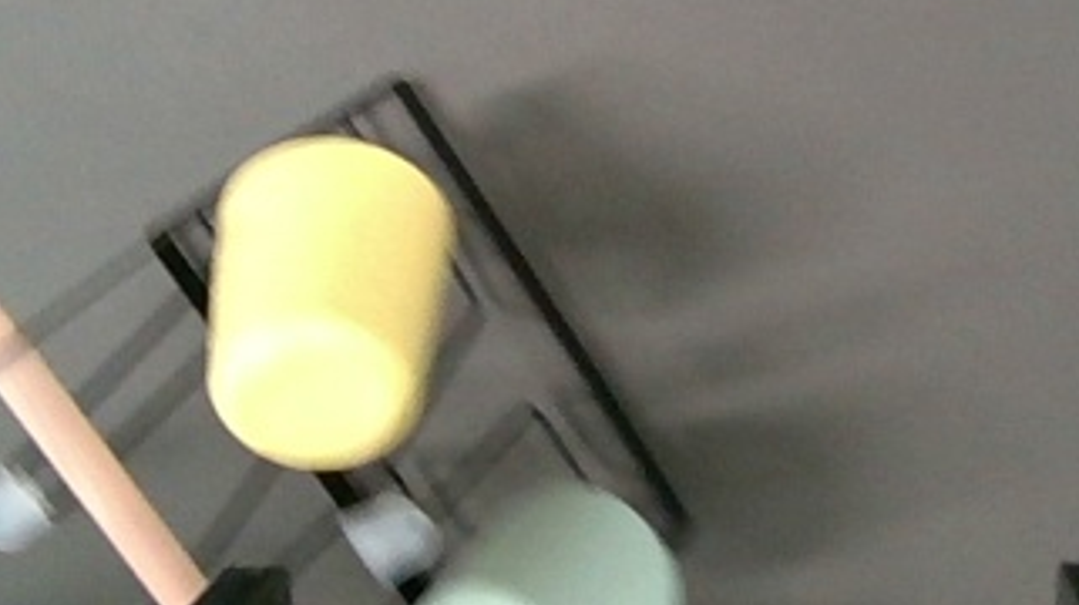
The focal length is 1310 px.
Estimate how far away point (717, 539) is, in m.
0.552
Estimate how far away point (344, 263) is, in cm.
36.1
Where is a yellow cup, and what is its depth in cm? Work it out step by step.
Position in the image: (334, 230)
Endpoints: (316, 469), (341, 137)
Span in pixels = √((341 − 316)² + (469 − 137)²) = 333 px
Actual span ≈ 9.7 cm
Depth = focal length × actual span ÷ span in pixels = 1310 × 9.7 ÷ 333 = 38.2 cm
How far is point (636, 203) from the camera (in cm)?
50.9
